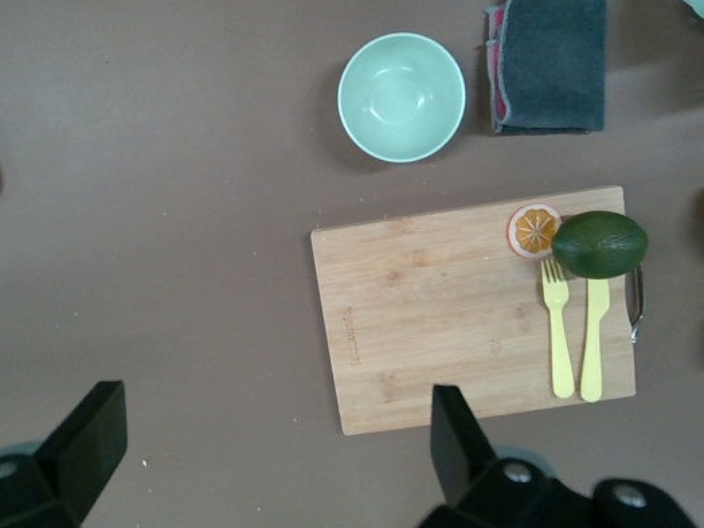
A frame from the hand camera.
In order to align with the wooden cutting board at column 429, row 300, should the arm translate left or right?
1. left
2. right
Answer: 2
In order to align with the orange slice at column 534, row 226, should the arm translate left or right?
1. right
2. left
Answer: 1
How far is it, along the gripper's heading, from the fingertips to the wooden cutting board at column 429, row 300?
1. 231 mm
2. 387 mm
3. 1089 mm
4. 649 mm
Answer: 2
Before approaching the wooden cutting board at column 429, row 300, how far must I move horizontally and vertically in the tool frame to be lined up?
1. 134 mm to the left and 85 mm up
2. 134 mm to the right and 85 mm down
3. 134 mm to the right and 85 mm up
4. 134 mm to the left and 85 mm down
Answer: 2
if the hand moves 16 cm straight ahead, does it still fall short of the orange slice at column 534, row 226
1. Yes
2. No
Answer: 1
